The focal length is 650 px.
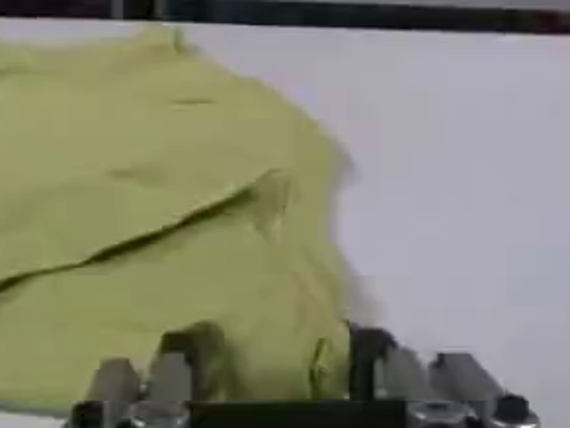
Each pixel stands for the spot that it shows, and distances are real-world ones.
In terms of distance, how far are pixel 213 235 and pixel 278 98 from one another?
0.524ft

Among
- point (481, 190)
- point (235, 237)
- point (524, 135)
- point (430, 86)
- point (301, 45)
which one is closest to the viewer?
point (235, 237)

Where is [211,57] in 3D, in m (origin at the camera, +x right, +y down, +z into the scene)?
(-0.056, -0.119, 0.492)

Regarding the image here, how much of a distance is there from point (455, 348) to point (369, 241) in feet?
0.24

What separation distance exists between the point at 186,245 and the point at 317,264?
5.8cm

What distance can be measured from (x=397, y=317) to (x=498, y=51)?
1.194 feet

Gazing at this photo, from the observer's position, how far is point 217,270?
0.27 metres

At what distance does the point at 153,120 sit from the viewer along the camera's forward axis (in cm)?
39.4

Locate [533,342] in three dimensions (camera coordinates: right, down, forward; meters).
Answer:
(0.094, 0.049, 0.248)

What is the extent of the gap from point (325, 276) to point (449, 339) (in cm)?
5.6

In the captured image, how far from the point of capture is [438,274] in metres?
0.28

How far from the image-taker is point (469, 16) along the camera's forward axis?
1254mm

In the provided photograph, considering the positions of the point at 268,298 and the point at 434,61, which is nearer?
the point at 268,298

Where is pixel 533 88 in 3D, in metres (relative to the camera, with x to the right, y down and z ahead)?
(0.182, -0.092, 0.478)

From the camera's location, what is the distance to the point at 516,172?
1.201 ft

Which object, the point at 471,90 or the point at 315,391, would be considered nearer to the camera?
the point at 315,391

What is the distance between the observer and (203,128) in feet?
1.26

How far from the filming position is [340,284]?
0.27 metres

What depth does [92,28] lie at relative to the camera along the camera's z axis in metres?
0.54

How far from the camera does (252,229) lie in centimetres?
29.5

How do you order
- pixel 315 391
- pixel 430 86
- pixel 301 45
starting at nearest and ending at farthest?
pixel 315 391 < pixel 430 86 < pixel 301 45

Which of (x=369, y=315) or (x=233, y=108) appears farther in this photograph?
(x=233, y=108)

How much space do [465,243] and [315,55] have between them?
10.16 inches
